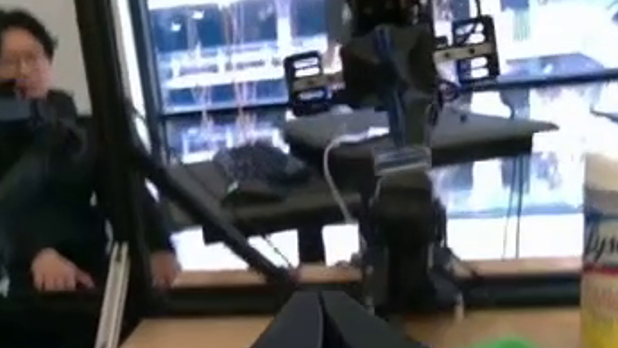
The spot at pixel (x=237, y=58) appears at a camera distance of 3.509 m.
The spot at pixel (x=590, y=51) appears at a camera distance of 3.424 m.
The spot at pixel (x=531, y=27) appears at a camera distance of 3.441 m.
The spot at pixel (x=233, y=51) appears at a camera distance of 3.507 m.
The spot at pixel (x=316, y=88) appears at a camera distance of 0.521 m.
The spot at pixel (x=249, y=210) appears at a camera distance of 1.036 m.
